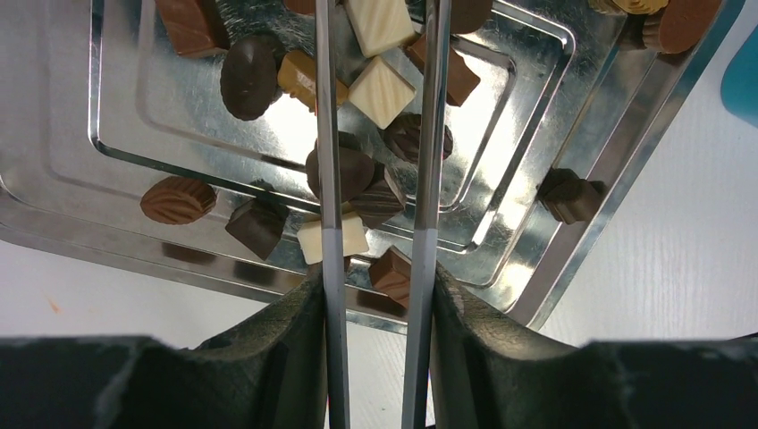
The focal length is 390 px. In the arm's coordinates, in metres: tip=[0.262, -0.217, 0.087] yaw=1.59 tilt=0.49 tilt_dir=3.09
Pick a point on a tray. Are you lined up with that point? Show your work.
Tray: pixel (572, 105)
Spot straight below the gripper: (376, 206)
Offset right in the picture: about 0.105 m
Offset up in the picture: about 0.049 m
Picture right, in the arm's axes = (cos(yaw), sin(yaw)) = (cos(1.59), sin(1.59)) = (-0.019, 1.000)
Picture up, in the arm's axes = (-sin(yaw), cos(yaw)) = (-1.000, -0.019)
Move = offset right * picture right + offset up * picture up = 0.105 * (-0.019, 1.000) + 0.049 * (-1.000, -0.019) = (-0.051, 0.104) m
Target = tip + move = (0.262, -0.217) + (-0.051, 0.104) = (0.211, -0.113) m
Distance to move = sqrt((-0.051)^2 + 0.104^2) = 0.116 m
Lined up (within 0.02 m)? 0.116 >= 0.02, so no
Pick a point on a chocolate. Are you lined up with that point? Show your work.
Chocolate: pixel (198, 36)
Spot straight below the gripper: (376, 206)
Offset right in the picture: about -0.076 m
Offset up in the picture: about 0.083 m
Picture right, in the arm's axes = (cos(yaw), sin(yaw)) = (cos(1.59), sin(1.59)) = (-0.019, 1.000)
Picture up, in the arm's axes = (-sin(yaw), cos(yaw)) = (-1.000, -0.019)
Move = offset right * picture right + offset up * picture up = -0.076 * (-0.019, 1.000) + 0.083 * (-1.000, -0.019) = (-0.082, -0.078) m
Target = tip + move = (0.262, -0.217) + (-0.082, -0.078) = (0.180, -0.295) m
Distance to move = sqrt((-0.082)^2 + (-0.078)^2) = 0.113 m
Lined up (within 0.02 m)? 0.113 >= 0.02, so no
